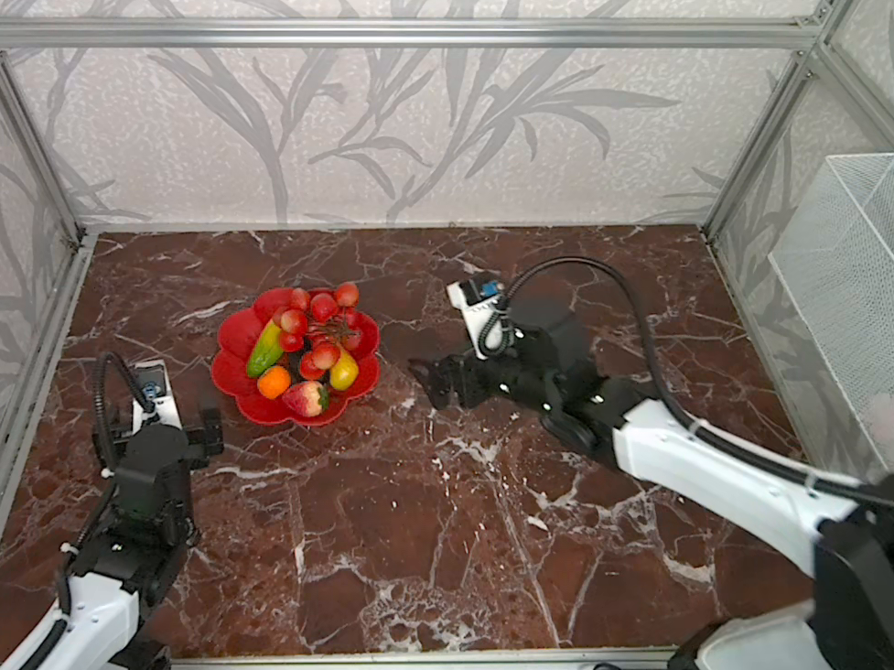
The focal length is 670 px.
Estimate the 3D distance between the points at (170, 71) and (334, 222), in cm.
39.6
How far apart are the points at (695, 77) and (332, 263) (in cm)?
65.8
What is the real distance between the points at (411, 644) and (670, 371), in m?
0.571
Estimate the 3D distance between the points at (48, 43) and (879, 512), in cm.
109.6
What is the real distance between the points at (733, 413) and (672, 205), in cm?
42.8
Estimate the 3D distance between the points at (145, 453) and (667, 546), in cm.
66.9
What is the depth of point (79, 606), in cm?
55.8
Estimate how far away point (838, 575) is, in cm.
43.3
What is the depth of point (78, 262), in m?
1.223
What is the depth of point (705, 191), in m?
1.227
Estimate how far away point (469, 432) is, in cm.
97.9
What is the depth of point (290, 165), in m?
1.178
